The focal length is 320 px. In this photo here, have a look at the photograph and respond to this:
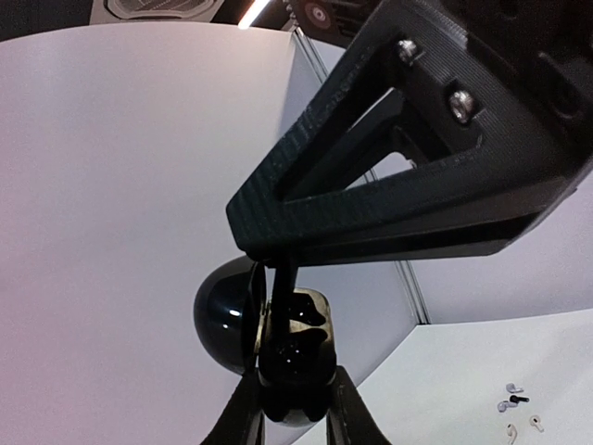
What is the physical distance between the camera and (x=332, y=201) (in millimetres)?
71

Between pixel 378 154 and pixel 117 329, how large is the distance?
18.65 inches

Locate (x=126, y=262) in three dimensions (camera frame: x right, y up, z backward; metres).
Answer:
(-0.266, -0.071, -0.449)

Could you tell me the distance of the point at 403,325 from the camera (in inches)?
31.59

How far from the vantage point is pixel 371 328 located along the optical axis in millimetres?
727

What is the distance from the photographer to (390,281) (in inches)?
32.05

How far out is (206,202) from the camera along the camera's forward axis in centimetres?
55.8

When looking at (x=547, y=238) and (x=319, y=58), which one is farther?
(x=319, y=58)

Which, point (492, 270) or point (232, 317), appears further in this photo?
point (492, 270)

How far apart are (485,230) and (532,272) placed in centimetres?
70.8

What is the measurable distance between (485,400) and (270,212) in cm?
56.1

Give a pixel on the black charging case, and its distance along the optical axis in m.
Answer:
(298,350), 0.077 m

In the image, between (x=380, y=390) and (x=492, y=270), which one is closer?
(x=380, y=390)

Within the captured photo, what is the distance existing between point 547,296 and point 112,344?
0.876m

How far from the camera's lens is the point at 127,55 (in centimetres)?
51.3

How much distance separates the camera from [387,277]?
2.664 feet

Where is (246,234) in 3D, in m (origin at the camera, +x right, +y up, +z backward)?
(-0.012, -0.004, -0.080)

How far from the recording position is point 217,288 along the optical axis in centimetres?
8.1
